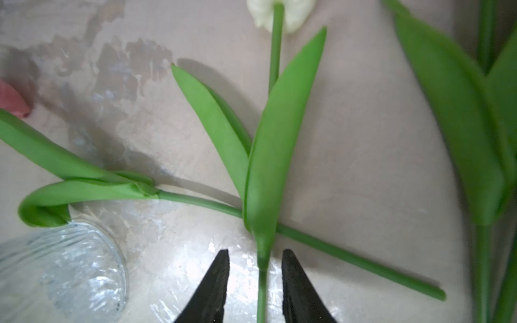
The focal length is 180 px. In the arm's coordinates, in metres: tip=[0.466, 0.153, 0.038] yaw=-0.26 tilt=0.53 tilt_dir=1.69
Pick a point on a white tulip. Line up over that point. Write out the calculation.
White tulip: pixel (262, 15)
Going straight down, the gripper lands at: (256, 255)
Offset right in the picture ≈ 0.004 m
Offset up in the picture ≈ 0.126 m
Picture right, in the arm's axes = (cos(yaw), sin(yaw)) = (cos(-0.26), sin(-0.26)) = (0.966, -0.257)
Picture up, in the arm's axes = (-sin(yaw), cos(yaw)) = (0.257, 0.966)
Move = offset right * picture right + offset up * picture up = 0.004 * (0.966, -0.257) + 0.126 * (0.257, 0.966) = (0.036, 0.121) m
Target = tip + move = (0.466, 0.153) + (0.036, 0.121) = (0.502, 0.274) m
Length of the move = sqrt(0.036^2 + 0.121^2) = 0.126 m
Lined up before the move (within 0.02 m)? 0.126 >= 0.02, so no
